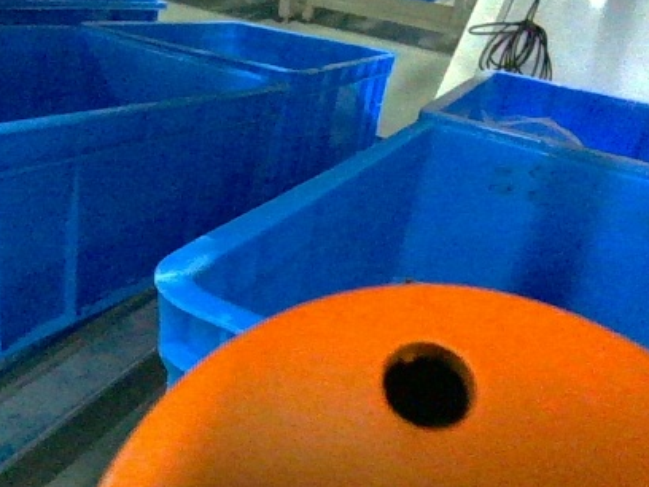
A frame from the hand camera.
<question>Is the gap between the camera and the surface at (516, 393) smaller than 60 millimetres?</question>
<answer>nope</answer>
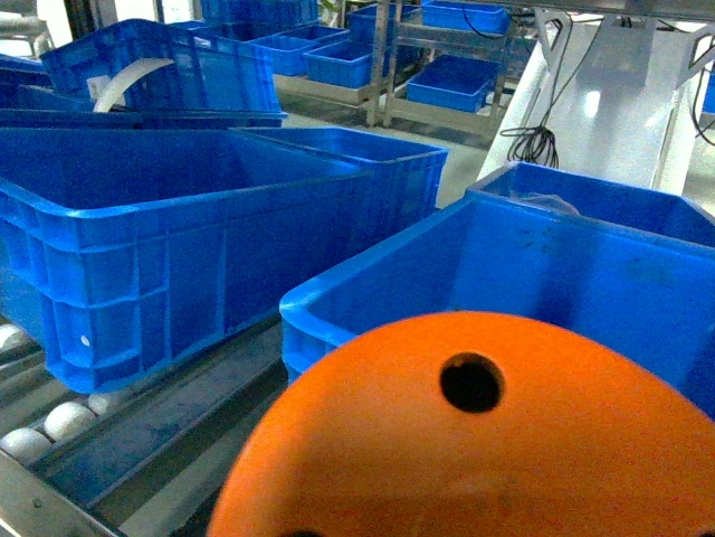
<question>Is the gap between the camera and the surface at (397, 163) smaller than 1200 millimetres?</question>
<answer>yep</answer>
